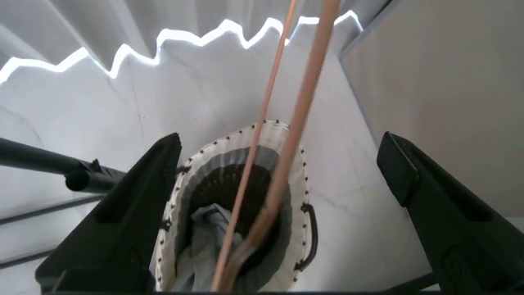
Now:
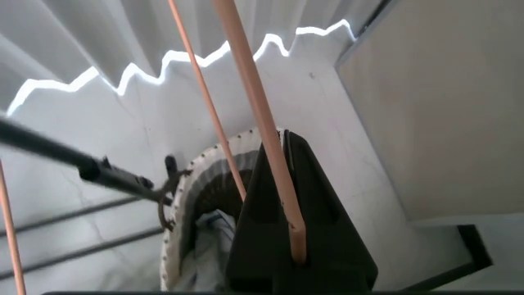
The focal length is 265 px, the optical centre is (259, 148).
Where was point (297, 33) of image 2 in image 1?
[300, 21]
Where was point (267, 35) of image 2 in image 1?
[268, 19]
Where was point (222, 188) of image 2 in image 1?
[219, 181]
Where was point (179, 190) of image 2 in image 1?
[176, 189]
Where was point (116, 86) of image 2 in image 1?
[108, 69]
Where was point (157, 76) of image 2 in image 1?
[152, 57]
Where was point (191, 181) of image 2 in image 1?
[189, 177]
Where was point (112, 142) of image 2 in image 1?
[104, 129]
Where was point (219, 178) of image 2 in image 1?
[216, 171]
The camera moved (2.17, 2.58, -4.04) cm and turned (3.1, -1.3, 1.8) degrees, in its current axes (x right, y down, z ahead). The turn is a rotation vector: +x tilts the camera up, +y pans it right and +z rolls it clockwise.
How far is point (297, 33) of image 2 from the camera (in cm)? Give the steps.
Same point in image 1: (300, 21)
Lens distortion: small
With the camera's turn undone = (300, 21) rotated by (-3.1, 1.3, -1.8) degrees = (301, 37)
Disparity in x = 301 - 297 = 4 px, too small to triangulate
Depth by eye ~ 126.5 cm
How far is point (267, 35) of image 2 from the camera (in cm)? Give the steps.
Same point in image 1: (268, 19)
Lens distortion: small
With the camera's turn undone = (268, 19) rotated by (-3.1, 1.3, -1.8) degrees = (270, 36)
Disparity in x = 270 - 267 = 3 px, too small to triangulate
Depth by eye ~ 119.6 cm
